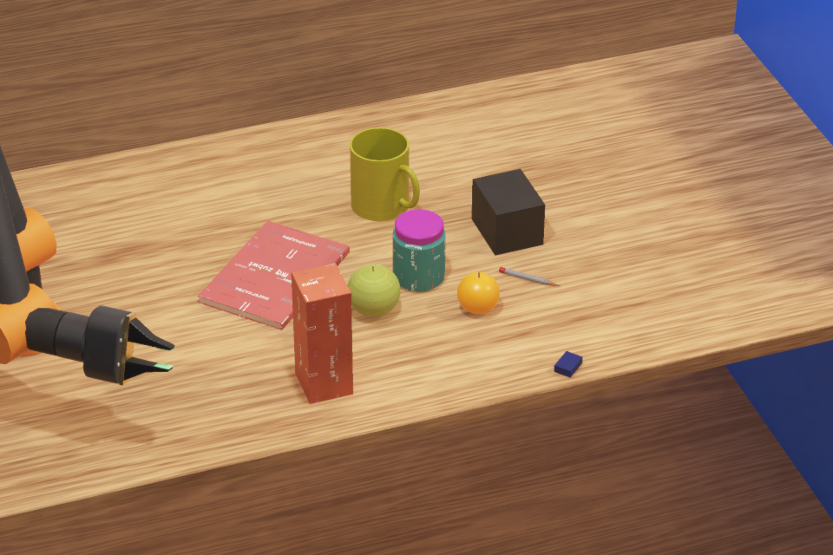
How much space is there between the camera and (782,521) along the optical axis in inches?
156.37

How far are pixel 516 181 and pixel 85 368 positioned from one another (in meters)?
0.768

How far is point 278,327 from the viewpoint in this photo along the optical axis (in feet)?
10.873

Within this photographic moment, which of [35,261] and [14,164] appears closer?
[35,261]

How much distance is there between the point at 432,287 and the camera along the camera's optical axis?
132.94 inches

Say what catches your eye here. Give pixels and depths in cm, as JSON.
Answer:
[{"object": "mug", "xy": [381, 174], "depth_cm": 346.4}, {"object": "box", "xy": [508, 212], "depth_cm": 340.8}]

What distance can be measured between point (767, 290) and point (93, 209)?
103.6cm

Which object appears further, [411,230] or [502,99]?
[502,99]

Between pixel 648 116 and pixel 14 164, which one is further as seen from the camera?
pixel 14 164

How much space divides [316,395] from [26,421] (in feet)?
1.312

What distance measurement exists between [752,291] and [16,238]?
1077mm

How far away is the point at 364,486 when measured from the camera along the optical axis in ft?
13.254

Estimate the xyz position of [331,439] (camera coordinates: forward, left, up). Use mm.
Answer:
(3129, 115, -221)

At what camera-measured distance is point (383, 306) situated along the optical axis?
3.299 meters

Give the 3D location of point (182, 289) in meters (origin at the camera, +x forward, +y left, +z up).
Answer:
(3.386, 0.345, -0.017)

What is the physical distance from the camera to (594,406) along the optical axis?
13.804 ft

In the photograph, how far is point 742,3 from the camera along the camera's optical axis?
3.897m

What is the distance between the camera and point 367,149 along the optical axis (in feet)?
11.600
